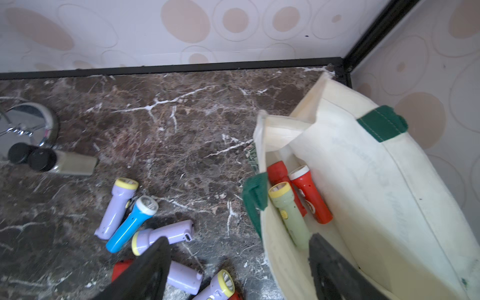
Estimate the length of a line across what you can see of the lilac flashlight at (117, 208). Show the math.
True span ~ 3.8 cm
Opposite edges: (108, 205), (124, 212)
Apparent span = sqrt((124 - 108)**2 + (212 - 205)**2) = 17 px
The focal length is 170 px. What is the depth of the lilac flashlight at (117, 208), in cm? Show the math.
Distance = focal length * true span / apparent span = 170 * 3.8 / 17 = 38.0 cm
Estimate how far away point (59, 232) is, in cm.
39.5
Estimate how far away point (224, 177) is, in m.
0.407
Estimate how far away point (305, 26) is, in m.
0.387
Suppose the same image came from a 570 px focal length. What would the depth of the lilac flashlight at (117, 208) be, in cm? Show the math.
Distance = focal length * true span / apparent span = 570 * 3.8 / 17 = 127.4 cm
